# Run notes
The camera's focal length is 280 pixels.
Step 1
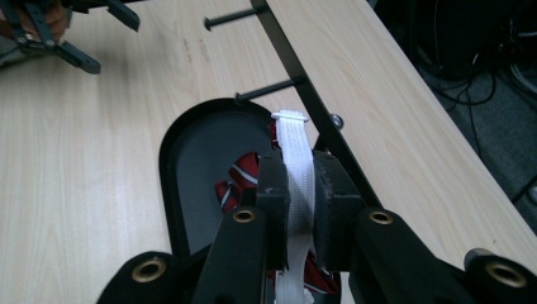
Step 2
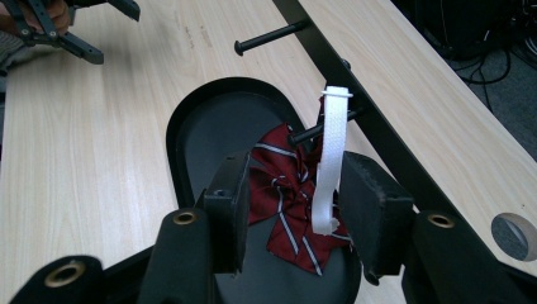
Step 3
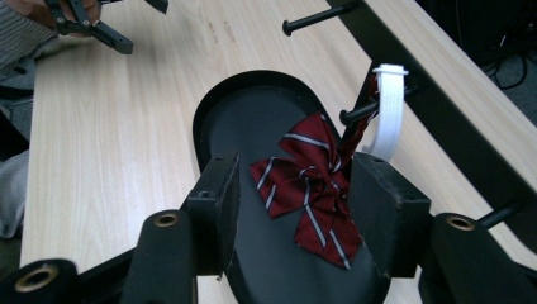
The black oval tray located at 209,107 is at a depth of 35.0cm.
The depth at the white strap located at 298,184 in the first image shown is 9.7cm.
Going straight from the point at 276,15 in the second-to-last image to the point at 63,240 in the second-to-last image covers 42.1cm.
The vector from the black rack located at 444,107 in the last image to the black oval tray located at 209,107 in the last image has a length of 27.6cm.
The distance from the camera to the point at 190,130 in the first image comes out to 36.1cm.
